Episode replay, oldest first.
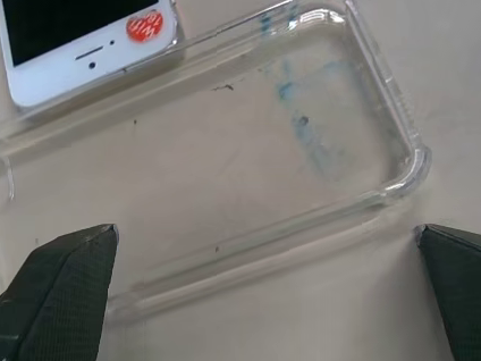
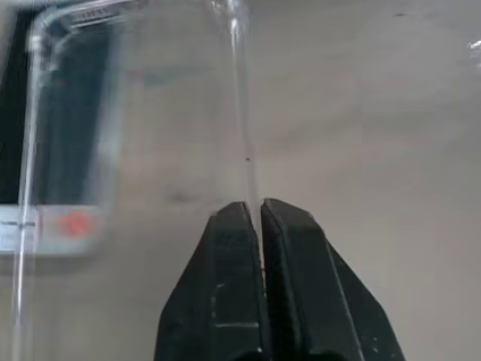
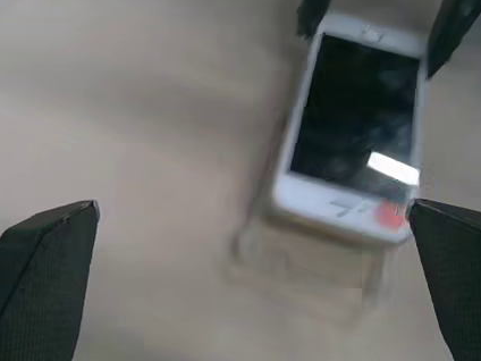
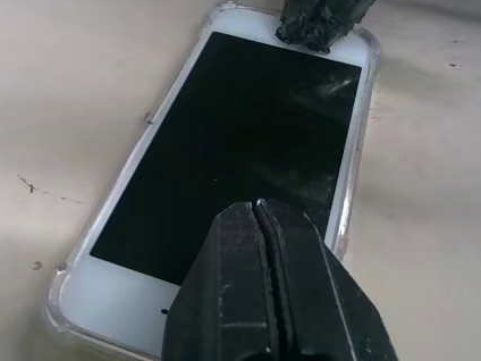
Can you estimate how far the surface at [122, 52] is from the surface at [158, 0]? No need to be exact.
3 cm
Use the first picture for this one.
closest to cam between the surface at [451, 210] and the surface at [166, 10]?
The surface at [451, 210]
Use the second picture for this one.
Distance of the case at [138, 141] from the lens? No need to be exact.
15 cm
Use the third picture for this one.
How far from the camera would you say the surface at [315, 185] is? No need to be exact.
19 cm
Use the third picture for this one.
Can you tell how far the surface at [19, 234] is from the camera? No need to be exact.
7 cm
